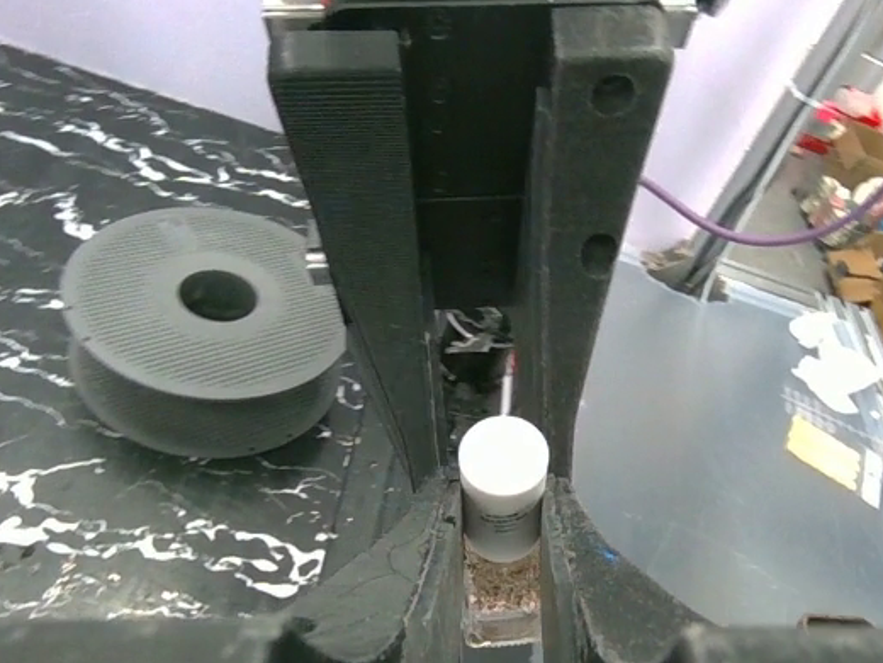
- Suppose something hits the small bottle seen at [501, 446] on the side next to the grey filament spool. Does the small bottle seen at [501, 446] move right or left in the image?
- right
- If the robot finishes with the small bottle seen at [501, 446] and moves on to the grey filament spool, is its sideways motion in the image to the left or right?
- left
